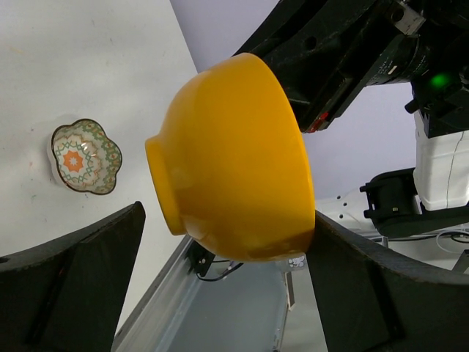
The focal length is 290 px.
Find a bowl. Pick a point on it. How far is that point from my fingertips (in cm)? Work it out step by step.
Where the fingertips would meet: at (222, 212), depth ~ 14.9 cm
Bowl: at (85, 158), depth ~ 38.7 cm
Ahead = object depth - fingertip depth = 38.7 - 14.9 = 23.8 cm
Right of the fingertips ~ -19.5 cm
Down from the fingertips ~ -4.5 cm
Distance = sqrt(ahead**2 + right**2 + down**2) = sqrt(23.8**2 + (-19.5)**2 + (-4.5)**2) = 31.1 cm
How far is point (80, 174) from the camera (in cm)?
37.7
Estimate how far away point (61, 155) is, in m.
0.36
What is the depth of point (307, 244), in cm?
12.6
